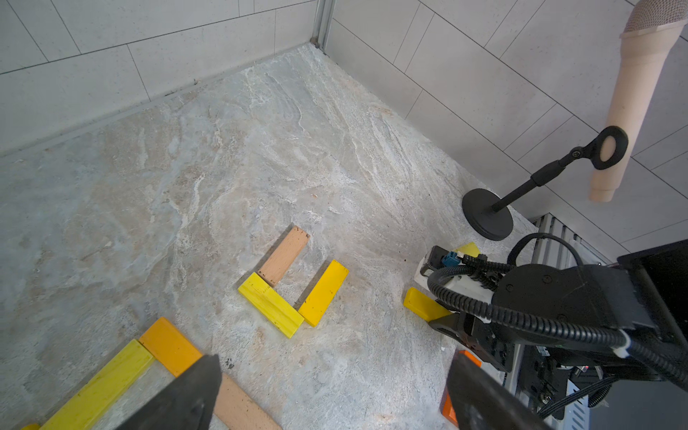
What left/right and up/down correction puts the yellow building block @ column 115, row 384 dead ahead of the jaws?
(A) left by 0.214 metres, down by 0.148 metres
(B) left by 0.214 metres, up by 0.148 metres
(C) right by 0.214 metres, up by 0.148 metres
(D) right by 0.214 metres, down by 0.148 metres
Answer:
A
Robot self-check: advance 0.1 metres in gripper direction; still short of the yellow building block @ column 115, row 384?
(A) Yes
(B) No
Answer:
B
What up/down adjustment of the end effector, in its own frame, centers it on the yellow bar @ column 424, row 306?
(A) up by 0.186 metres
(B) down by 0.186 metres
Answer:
B
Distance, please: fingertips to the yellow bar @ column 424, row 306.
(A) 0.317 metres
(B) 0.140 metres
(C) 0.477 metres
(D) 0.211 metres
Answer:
A
